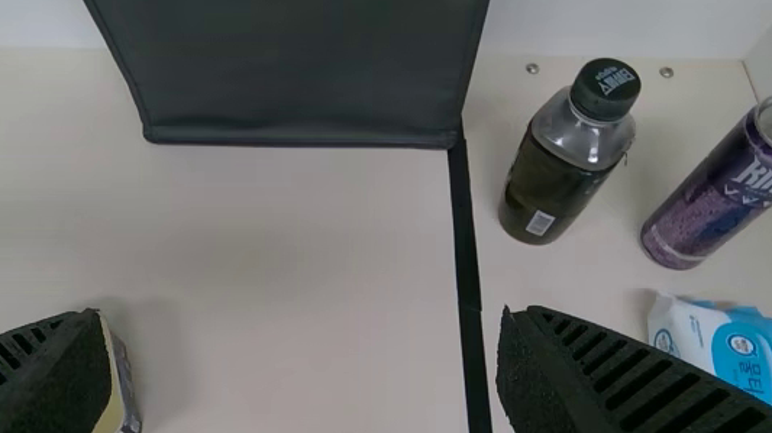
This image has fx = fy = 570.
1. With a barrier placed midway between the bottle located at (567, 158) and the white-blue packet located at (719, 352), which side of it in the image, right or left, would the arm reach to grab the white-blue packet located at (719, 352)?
right
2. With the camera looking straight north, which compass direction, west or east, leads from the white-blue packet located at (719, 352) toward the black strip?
west
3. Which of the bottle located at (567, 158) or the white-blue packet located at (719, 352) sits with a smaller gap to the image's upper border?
the bottle
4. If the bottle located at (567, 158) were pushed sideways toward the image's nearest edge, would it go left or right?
right
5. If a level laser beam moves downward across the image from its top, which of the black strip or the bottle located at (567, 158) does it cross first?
the bottle
